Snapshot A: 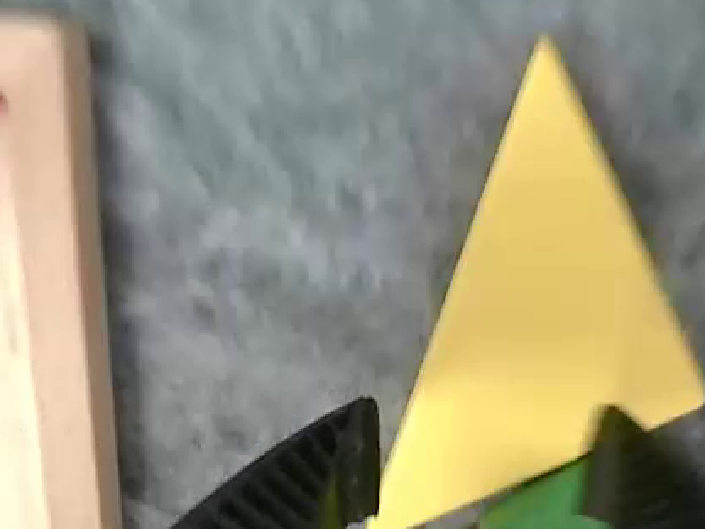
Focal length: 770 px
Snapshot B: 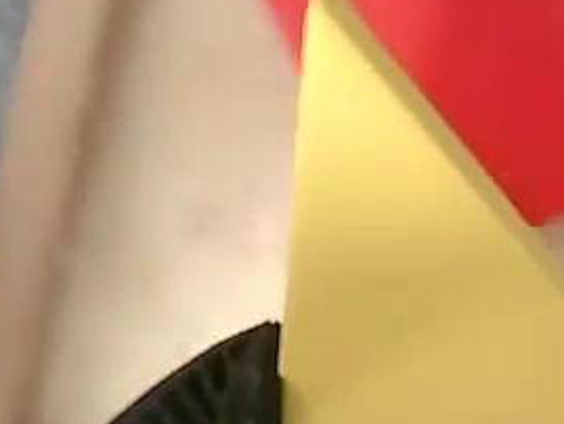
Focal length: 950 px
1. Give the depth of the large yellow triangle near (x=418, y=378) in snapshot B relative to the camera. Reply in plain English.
Approximately 10.9cm.
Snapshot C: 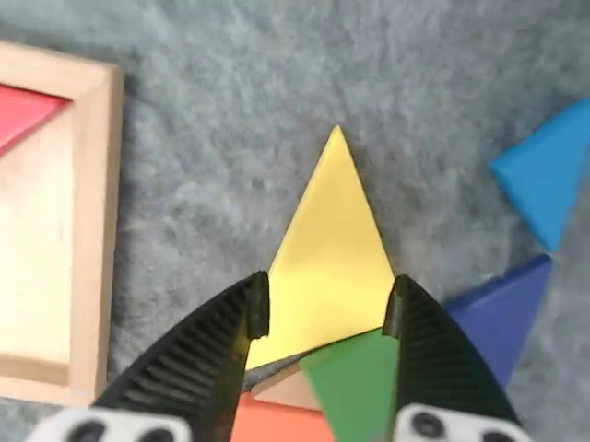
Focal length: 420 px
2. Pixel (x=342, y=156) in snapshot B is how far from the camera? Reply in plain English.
Its depth is about 9.9cm.
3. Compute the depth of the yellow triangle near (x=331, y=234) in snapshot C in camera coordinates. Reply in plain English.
Estimated at 13.3cm.
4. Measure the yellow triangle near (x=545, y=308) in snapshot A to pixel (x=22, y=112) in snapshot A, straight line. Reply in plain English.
It's about 9.0cm.
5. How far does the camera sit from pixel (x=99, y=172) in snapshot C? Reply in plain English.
I'd say 12.1cm.
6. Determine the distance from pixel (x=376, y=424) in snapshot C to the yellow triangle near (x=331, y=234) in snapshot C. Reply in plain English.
Looks like 7.7cm.
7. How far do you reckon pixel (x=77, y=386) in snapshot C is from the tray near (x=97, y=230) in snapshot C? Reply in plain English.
Approximately 6.3cm.
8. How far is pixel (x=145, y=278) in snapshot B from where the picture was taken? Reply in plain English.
That's 15.5cm.
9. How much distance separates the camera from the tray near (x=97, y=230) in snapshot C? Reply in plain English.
I'd say 12.8cm.
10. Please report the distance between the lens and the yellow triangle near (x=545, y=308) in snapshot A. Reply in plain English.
Maybe 13.1cm.
